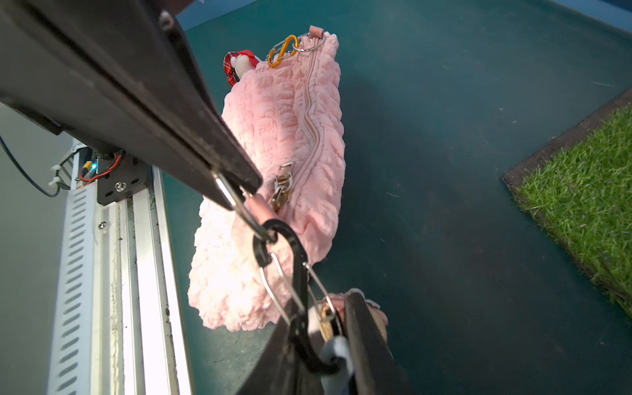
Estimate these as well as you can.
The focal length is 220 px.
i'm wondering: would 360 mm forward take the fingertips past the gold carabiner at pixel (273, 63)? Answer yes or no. yes
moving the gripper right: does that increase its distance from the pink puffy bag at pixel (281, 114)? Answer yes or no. yes
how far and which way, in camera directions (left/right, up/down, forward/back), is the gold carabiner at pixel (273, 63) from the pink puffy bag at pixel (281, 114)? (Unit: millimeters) left: 15 mm, up: 63 mm and forward: 37 mm
